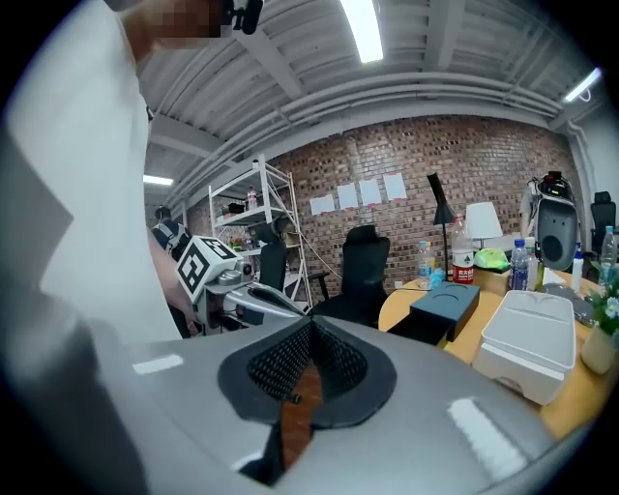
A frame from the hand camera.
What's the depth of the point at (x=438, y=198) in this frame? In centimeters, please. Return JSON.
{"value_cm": 50.6}

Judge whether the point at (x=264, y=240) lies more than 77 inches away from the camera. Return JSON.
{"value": false}

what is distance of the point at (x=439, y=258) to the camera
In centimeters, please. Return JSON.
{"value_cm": 131.9}

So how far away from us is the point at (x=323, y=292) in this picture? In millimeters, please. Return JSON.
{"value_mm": 1356}

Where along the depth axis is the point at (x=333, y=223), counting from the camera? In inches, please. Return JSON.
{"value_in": 68.8}

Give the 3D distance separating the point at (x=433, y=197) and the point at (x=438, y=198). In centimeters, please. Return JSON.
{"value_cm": 114.3}

